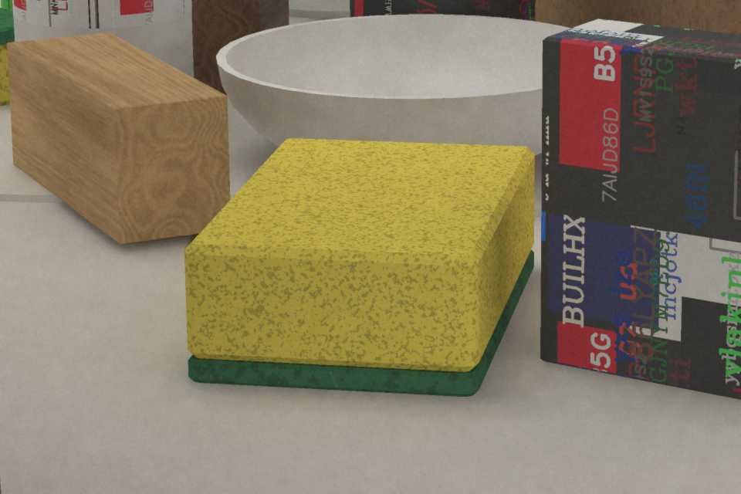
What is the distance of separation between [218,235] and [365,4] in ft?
0.925

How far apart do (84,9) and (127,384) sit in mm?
238

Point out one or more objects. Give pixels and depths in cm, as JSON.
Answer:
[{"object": "bowl", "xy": [392, 71], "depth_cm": 87.4}, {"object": "sponge", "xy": [363, 268], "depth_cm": 61.0}]

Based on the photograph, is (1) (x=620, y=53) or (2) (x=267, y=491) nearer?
(2) (x=267, y=491)

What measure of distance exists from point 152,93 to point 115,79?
0.075 feet

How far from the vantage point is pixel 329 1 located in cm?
104.5

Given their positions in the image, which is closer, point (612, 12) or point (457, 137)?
point (457, 137)

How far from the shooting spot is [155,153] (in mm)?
734

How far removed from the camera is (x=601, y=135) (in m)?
0.614

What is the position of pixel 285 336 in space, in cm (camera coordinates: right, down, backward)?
(-2.1, 2.2, -61.9)

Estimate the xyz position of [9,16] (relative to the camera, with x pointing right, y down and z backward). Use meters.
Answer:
(-0.130, -0.083, -0.919)

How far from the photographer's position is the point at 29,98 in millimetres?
800

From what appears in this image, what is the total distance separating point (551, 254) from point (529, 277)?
0.075 m

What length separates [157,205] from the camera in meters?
0.738

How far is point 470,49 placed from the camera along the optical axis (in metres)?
0.874

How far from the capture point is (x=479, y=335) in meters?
0.615

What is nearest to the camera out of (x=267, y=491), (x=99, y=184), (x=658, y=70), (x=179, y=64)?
(x=267, y=491)

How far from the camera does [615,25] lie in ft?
2.063
